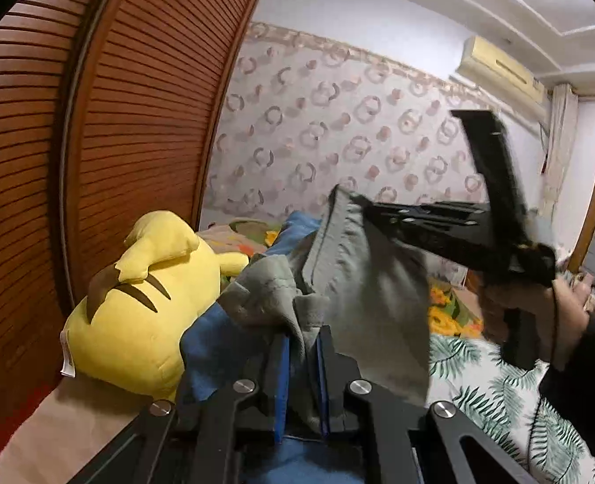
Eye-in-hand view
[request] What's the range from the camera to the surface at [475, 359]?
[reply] Roughly 0.34 m from the viewpoint.
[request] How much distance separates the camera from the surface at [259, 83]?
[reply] 1.86 m, roughly.
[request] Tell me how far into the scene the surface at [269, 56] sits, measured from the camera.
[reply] Its depth is about 1.79 m.
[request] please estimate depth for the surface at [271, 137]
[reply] The surface at [271, 137] sits about 1.99 m away.
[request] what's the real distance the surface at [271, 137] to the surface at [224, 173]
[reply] Close to 0.47 m.
